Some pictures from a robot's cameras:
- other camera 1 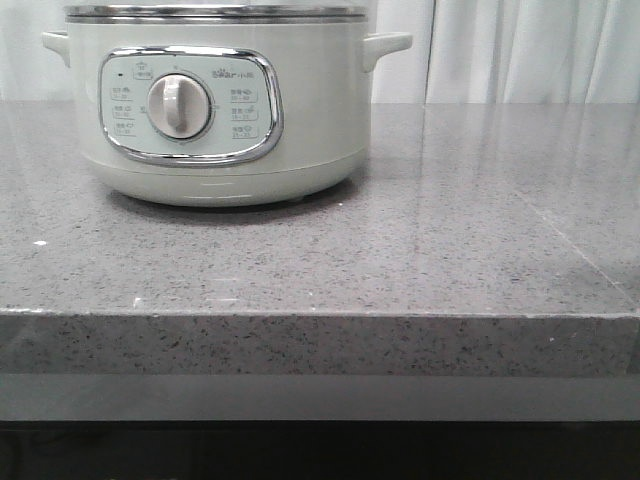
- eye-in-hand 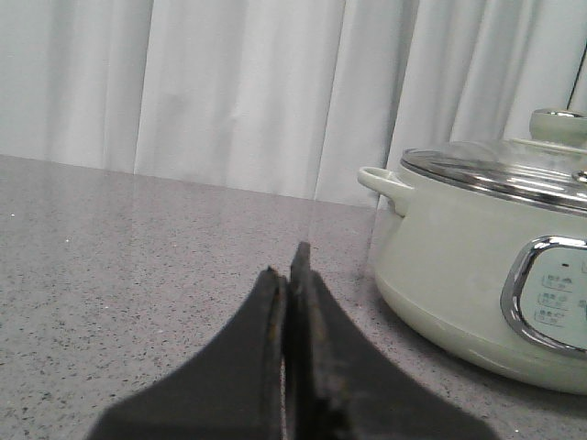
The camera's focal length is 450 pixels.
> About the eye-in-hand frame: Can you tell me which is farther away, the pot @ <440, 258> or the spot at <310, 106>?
The spot at <310, 106>
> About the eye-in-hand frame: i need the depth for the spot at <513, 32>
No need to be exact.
74 centimetres
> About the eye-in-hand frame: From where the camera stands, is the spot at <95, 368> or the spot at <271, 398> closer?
The spot at <271, 398>
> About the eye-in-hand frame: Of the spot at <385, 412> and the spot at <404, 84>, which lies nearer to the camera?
The spot at <385, 412>
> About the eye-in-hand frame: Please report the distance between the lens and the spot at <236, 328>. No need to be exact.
9 centimetres
